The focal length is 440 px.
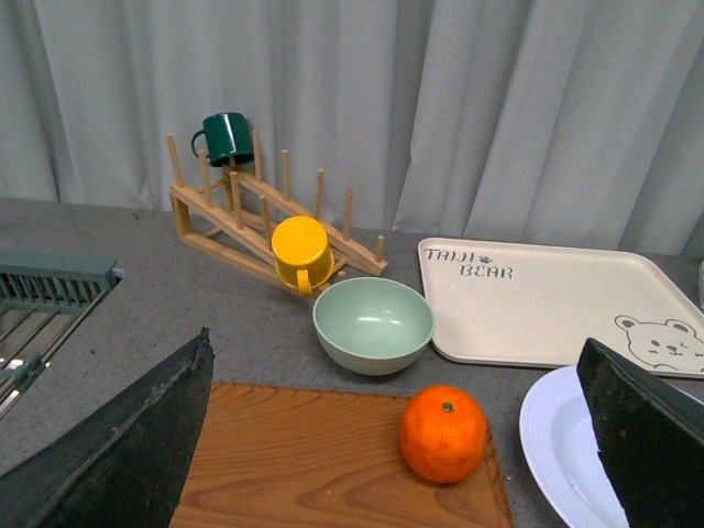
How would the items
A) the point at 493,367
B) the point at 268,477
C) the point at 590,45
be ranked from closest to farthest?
the point at 268,477, the point at 493,367, the point at 590,45

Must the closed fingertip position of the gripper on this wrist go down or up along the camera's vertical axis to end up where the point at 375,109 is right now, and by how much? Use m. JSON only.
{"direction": "up", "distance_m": 0.261}

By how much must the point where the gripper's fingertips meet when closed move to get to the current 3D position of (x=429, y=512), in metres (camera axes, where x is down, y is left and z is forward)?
(0.181, -0.054, 0.258)

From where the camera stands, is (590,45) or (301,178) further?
(301,178)

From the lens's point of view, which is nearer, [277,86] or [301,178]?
[277,86]

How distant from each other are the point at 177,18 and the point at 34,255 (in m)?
0.410

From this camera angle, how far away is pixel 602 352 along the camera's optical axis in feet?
0.300

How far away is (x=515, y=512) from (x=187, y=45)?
2.381 ft

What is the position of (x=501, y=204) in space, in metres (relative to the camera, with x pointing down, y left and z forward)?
(-0.109, -0.247, 0.721)

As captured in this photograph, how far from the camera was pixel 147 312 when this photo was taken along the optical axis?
567mm

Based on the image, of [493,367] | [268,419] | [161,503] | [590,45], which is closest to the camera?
[161,503]

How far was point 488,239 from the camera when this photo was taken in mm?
763

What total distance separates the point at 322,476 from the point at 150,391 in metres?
0.341

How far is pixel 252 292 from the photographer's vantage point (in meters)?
0.612

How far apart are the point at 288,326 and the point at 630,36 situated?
0.594 m

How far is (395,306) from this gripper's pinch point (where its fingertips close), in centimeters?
44.5

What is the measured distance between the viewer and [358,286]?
1.782 ft

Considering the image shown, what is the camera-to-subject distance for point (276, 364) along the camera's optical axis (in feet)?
1.638

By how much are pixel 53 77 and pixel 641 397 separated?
2.780 ft

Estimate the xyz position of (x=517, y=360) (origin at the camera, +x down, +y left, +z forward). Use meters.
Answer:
(0.106, -0.197, 0.518)

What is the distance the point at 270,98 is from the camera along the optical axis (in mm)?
681

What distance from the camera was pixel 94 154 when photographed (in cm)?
75.1

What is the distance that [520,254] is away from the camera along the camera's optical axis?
0.737 metres

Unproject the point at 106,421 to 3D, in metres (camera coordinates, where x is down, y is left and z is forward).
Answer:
(0.024, 0.039, 0.070)

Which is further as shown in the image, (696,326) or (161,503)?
(696,326)

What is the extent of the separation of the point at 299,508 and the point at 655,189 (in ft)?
2.412

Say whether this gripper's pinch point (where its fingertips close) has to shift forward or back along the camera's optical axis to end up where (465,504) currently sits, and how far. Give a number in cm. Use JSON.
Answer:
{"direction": "forward", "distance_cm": 26.5}
